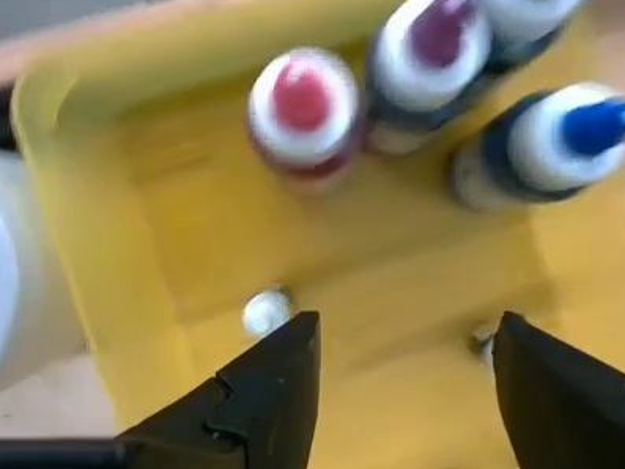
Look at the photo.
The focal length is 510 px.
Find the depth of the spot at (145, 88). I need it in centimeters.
21.1 cm, roughly.
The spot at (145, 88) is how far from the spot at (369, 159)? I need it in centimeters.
9.6 cm
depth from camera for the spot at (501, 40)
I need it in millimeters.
Its depth is about 143 mm.
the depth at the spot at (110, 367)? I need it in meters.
Roughly 0.169 m from the viewpoint.
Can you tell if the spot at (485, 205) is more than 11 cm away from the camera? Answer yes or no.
yes
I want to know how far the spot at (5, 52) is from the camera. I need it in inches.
Its depth is about 9.3 in.
